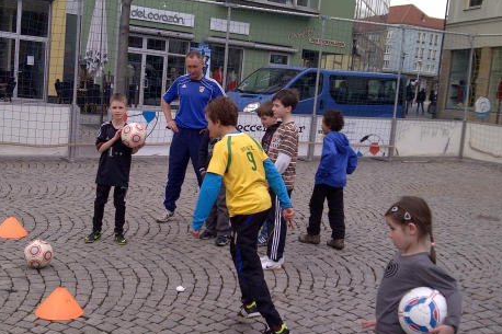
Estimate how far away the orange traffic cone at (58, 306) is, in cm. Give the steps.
Edges: (34, 311), (83, 311)
Actual size ~ 35.0 cm
Size in the image = 83 - 34 = 49 px
Focal length ~ 610 px
Distance from the camera = focal length * actual size / size in the image = 610 * 35.0 / 49 = 435.7 cm
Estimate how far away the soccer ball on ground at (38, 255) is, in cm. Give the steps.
Edges: (38, 239), (38, 268)
Actual size ~ 25.9 cm
Size in the image = 268 - 239 = 29 px
Distance from the camera = focal length * actual size / size in the image = 610 * 25.9 / 29 = 544.8 cm
